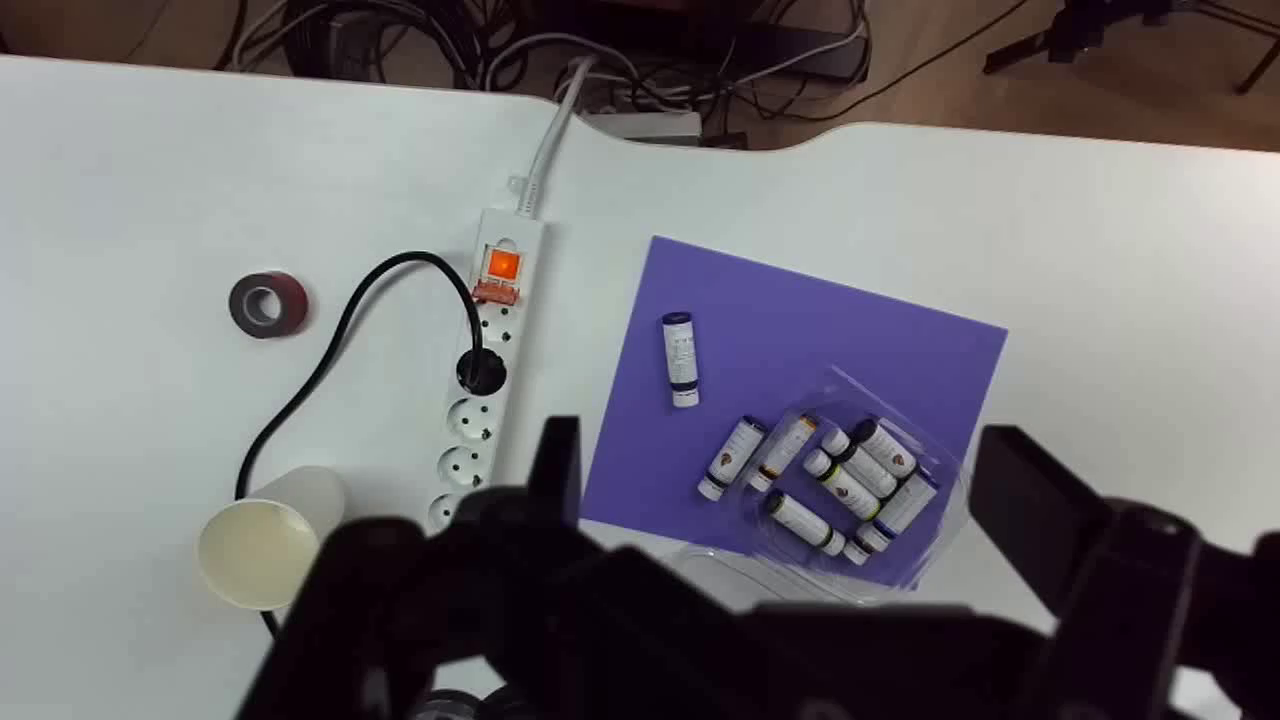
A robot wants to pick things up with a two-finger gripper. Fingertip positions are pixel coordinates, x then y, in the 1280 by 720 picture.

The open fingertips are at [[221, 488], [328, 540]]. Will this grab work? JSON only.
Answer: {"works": true}

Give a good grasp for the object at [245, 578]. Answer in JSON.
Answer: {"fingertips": [[222, 493], [316, 568]]}

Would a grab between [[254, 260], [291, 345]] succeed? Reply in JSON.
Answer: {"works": true}

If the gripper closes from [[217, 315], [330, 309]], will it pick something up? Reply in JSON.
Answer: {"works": true}

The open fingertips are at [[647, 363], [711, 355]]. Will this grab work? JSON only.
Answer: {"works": true}

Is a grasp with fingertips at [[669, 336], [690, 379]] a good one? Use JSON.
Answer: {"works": false, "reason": "too_narrow"}

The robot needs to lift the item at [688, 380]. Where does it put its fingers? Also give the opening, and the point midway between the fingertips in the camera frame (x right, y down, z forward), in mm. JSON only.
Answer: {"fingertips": [[655, 360], [704, 355]], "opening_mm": 42, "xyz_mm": [31, -5, 625]}

